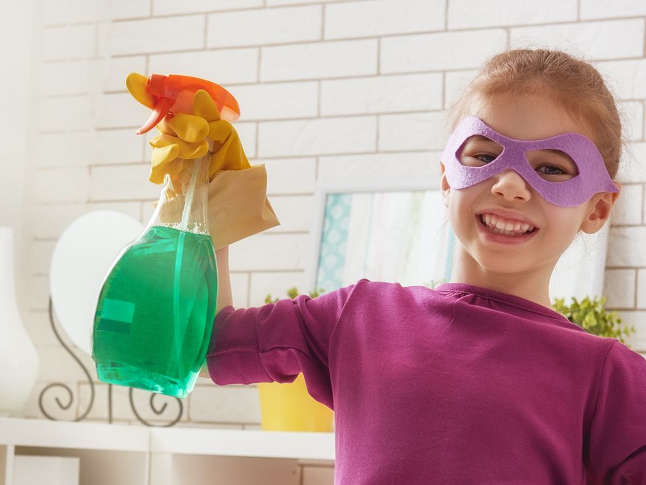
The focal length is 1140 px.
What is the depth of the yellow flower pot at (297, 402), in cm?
237.9
